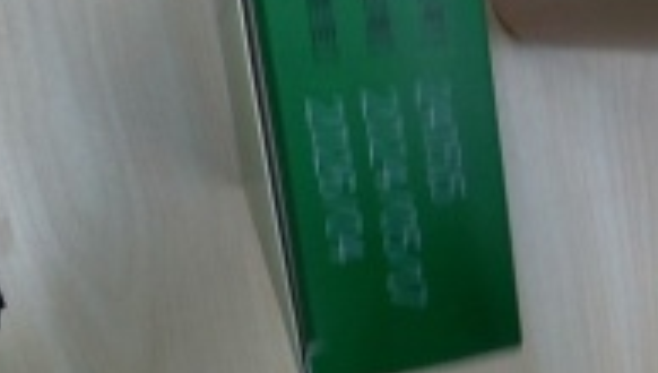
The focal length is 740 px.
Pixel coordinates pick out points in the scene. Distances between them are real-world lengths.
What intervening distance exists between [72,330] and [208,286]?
0.147 feet

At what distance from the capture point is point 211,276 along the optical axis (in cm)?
23.4

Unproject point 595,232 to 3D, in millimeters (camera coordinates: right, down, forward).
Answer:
(88, 15, 251)

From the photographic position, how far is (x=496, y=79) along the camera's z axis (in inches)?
9.30

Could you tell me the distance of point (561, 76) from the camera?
9.42 inches

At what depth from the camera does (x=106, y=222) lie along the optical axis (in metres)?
0.226

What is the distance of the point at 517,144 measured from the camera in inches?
9.50

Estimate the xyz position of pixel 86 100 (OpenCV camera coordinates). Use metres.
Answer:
(-0.074, -0.026, 0.218)

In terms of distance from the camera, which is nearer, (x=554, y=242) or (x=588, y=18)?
(x=588, y=18)

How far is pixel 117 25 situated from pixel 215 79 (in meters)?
0.034

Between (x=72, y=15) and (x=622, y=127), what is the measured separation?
0.178 m

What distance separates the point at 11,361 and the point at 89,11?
0.367 feet

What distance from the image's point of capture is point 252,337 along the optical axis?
24.0 centimetres

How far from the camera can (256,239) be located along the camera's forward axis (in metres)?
0.234

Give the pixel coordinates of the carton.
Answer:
(364,72)

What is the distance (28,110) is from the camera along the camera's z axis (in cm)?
21.6
